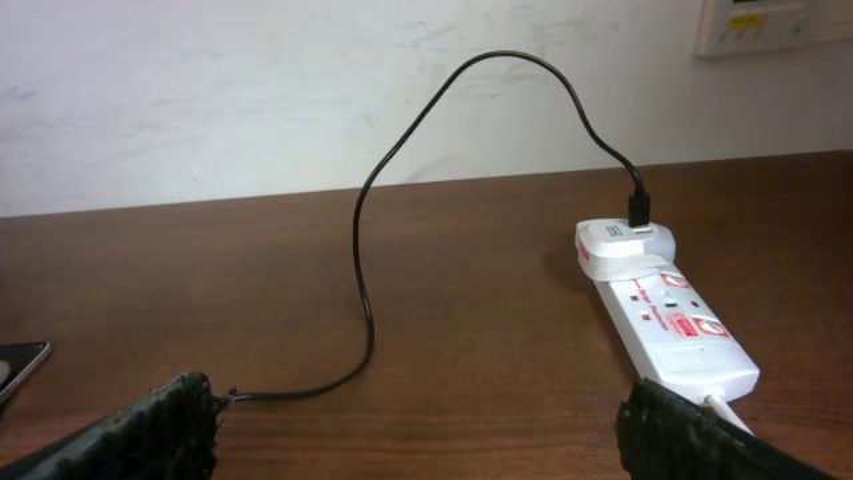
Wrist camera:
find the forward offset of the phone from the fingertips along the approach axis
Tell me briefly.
Approx. 0.222 m.
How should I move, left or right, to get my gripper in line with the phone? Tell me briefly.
My answer: left.
